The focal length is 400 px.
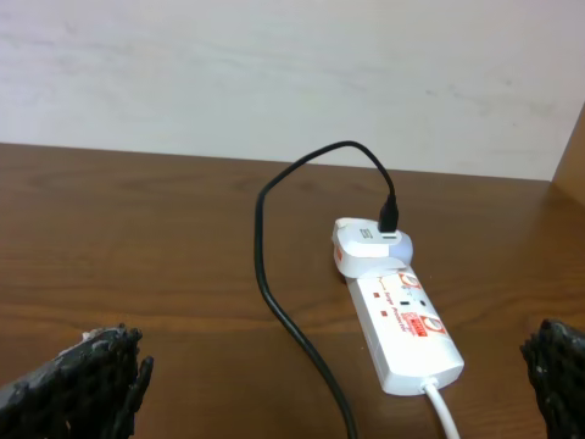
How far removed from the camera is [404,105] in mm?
592

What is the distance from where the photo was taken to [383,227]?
36.5 centimetres

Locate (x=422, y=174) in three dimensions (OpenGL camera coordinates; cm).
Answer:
(21.7, 7.4, -64.4)

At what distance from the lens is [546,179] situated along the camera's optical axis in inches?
27.06

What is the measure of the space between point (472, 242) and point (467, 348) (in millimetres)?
185

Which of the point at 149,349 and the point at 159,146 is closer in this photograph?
the point at 149,349

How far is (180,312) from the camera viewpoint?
1.077ft

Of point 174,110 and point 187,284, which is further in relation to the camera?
point 174,110

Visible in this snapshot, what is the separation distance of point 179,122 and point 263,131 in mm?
119

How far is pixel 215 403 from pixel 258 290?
0.374ft

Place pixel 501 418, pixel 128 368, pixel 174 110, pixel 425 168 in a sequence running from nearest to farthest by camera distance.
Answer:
pixel 128 368 → pixel 501 418 → pixel 174 110 → pixel 425 168

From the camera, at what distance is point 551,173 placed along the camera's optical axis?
0.68 m

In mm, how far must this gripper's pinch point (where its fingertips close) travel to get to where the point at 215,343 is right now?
228

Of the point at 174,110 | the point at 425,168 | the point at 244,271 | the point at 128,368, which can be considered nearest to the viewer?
the point at 128,368

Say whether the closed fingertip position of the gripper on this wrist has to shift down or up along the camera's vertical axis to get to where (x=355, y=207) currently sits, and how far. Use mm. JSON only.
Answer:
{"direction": "up", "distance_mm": 50}

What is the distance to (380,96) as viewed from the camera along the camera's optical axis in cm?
58.2

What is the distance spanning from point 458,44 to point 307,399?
0.52m

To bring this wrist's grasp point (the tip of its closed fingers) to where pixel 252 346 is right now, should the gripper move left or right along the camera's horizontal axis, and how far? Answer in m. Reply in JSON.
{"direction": "left", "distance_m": 0.037}

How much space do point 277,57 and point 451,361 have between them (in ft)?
1.44

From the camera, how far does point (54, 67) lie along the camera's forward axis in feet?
1.73

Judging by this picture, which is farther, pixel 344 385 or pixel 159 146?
pixel 159 146

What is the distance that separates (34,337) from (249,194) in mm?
281

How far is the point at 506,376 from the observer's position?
301 mm

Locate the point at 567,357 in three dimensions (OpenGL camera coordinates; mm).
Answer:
(54, -27, -73)

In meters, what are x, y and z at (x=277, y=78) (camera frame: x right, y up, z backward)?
(-0.020, 0.198, -0.557)

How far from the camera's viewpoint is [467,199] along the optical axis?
58.2 cm

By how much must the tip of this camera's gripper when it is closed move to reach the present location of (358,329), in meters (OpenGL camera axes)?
(0.048, -0.058, -0.233)
